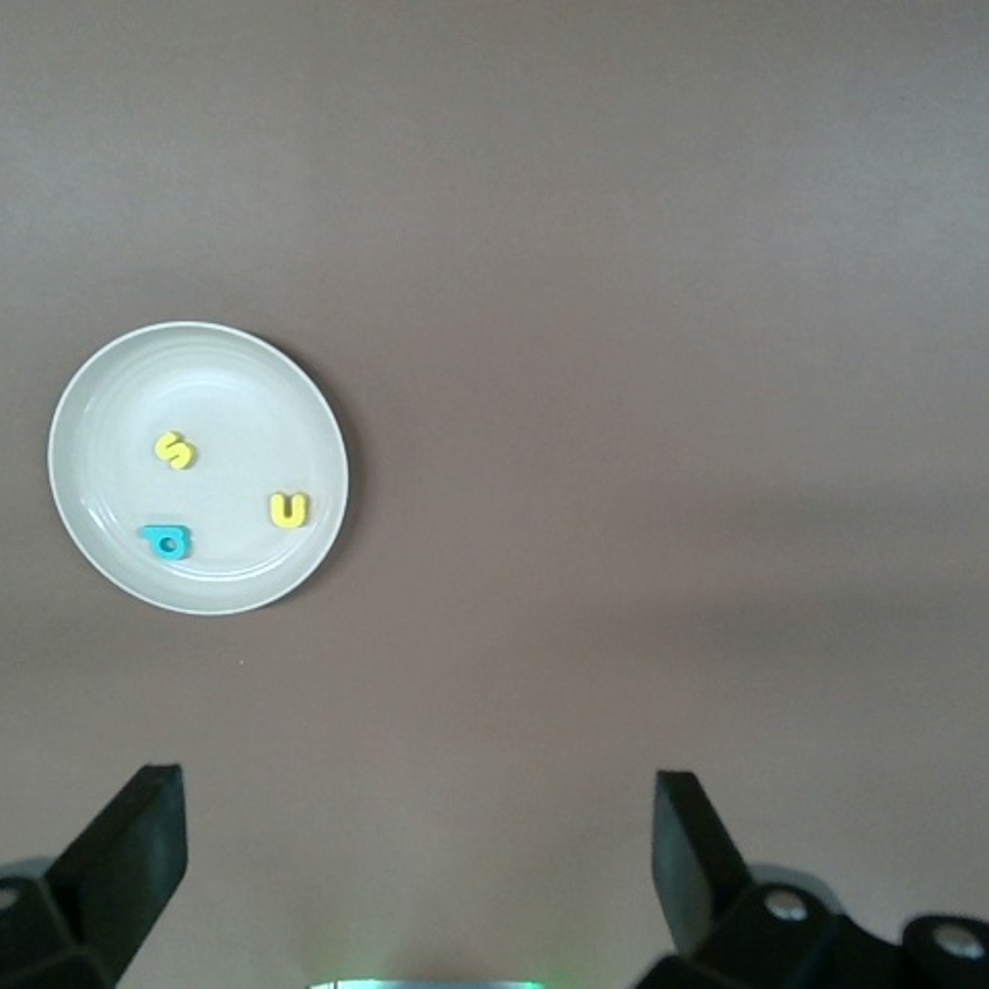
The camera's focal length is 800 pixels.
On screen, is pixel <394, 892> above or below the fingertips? below
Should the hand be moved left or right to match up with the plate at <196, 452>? left
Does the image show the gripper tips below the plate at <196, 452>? yes
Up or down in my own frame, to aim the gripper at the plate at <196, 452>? up
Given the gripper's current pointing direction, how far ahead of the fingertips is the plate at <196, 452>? 15.3 inches
